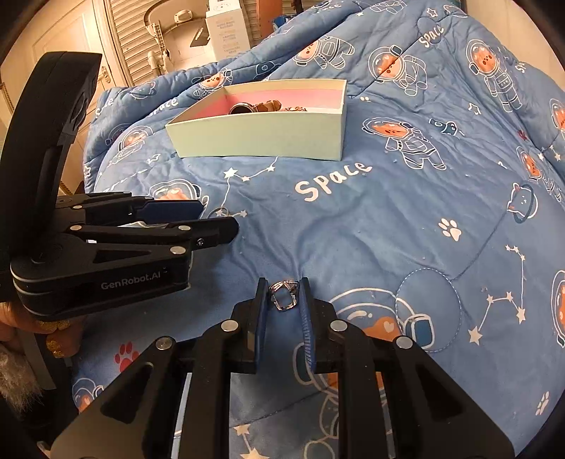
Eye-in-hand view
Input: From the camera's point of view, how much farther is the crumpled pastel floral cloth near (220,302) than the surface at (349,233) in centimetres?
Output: not in view
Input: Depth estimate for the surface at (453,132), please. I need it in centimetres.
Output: 21.9
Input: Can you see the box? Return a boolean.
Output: true
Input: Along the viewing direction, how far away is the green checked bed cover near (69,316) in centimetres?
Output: not visible
